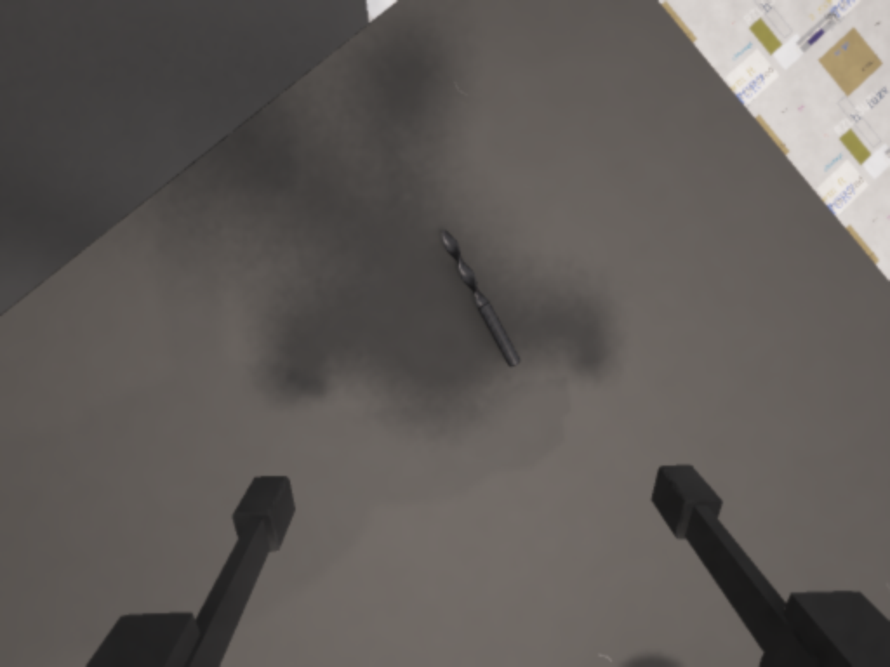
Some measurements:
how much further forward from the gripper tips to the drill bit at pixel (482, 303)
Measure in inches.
3.0 in.
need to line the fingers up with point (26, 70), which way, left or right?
Left.
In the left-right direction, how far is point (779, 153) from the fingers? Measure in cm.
15.9 cm right.
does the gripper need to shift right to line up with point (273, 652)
Nope.
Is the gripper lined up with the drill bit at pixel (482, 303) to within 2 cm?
Nope.
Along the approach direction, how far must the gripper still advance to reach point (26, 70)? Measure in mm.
223 mm.
